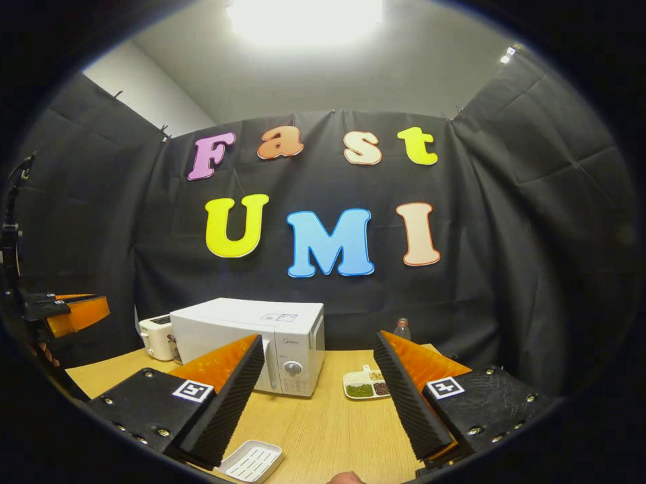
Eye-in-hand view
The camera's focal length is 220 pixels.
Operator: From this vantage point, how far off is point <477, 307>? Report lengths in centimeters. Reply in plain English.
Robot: 72.1 centimetres from the camera.
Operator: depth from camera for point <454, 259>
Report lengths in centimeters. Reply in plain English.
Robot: Point <454, 259> sits about 79.4 centimetres away.
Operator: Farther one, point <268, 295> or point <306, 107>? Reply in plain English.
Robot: That's point <306, 107>.
